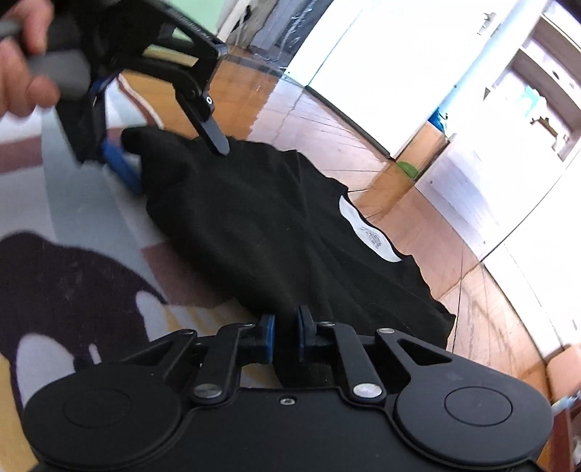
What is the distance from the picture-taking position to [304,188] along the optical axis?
1.288 feet

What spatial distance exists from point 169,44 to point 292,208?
0.233 m

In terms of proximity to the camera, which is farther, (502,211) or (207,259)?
(502,211)

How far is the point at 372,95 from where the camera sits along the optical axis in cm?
116.3

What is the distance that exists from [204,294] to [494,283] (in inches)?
45.53

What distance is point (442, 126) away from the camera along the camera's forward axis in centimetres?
106.9

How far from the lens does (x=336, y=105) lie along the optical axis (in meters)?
1.306

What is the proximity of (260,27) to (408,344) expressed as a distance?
2.574 m

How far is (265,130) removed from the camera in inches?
20.81

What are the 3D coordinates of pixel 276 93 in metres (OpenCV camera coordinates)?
(-0.028, -0.584, 0.866)

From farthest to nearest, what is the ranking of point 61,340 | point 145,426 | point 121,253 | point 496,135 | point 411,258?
1. point 496,135
2. point 411,258
3. point 121,253
4. point 61,340
5. point 145,426

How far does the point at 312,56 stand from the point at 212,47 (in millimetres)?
1664

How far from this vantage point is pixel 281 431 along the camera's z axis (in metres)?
0.046

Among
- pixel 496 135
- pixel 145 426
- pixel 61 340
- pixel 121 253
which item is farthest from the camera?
pixel 496 135

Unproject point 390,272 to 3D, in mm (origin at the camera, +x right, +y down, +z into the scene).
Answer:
(155, 26, 379)

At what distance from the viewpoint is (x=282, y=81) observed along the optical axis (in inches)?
44.62

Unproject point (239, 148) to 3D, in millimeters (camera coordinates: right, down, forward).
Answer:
(-63, -146, 354)

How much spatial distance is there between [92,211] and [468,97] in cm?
150.8

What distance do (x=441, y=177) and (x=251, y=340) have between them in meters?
1.180

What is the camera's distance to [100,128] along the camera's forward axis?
0.518 ft

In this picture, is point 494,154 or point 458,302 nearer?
point 458,302

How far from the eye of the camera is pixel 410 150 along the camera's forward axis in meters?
1.108
